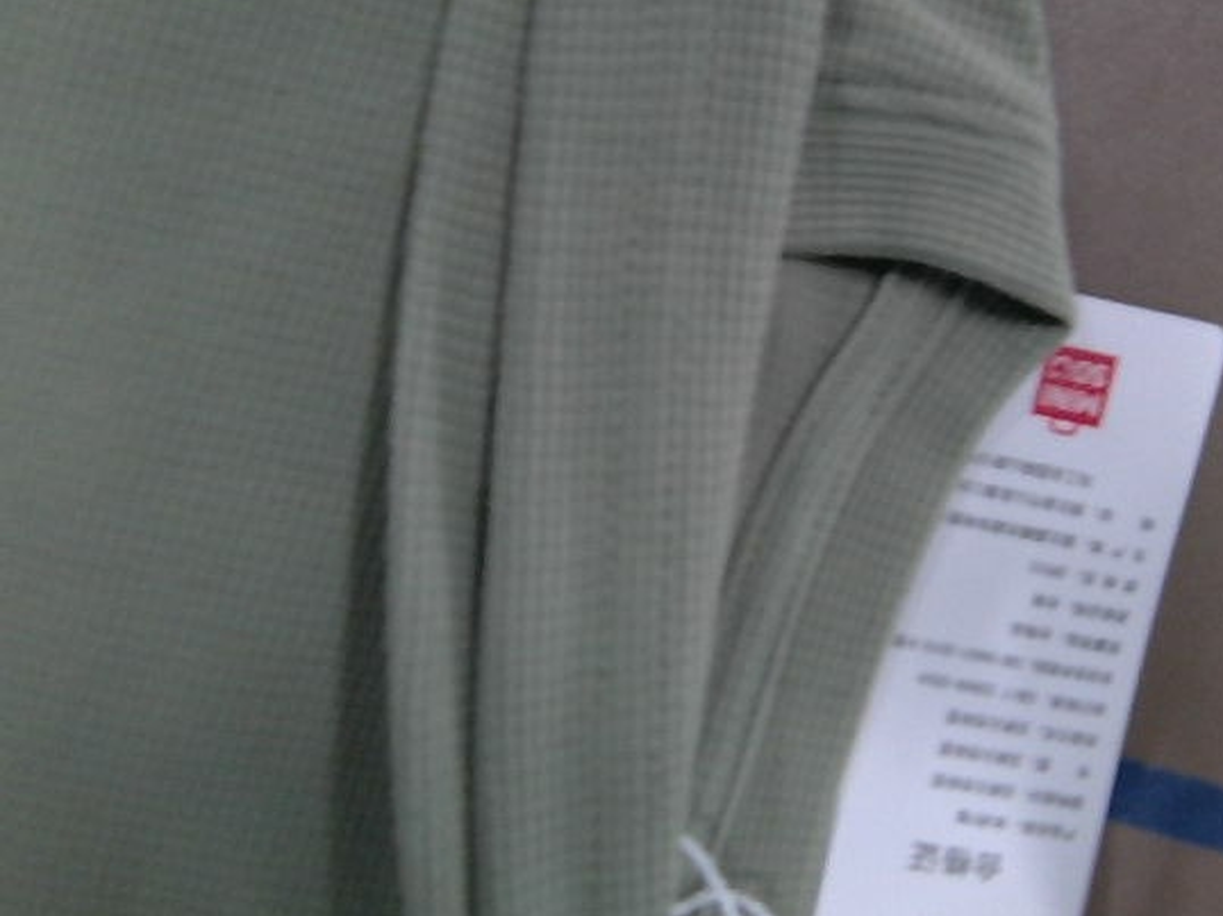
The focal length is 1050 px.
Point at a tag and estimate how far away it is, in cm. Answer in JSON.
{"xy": [987, 748], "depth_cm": 15.2}
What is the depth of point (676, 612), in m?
0.133
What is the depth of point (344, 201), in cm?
13.1
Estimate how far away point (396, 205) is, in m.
0.131
